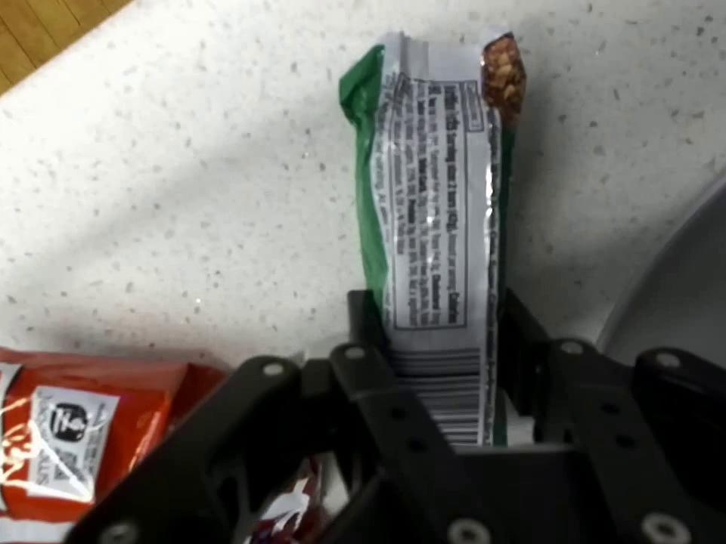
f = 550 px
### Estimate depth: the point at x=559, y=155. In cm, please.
17.5 centimetres.

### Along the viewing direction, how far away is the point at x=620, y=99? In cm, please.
16.9 centimetres.

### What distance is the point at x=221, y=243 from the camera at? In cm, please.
18.5 centimetres.

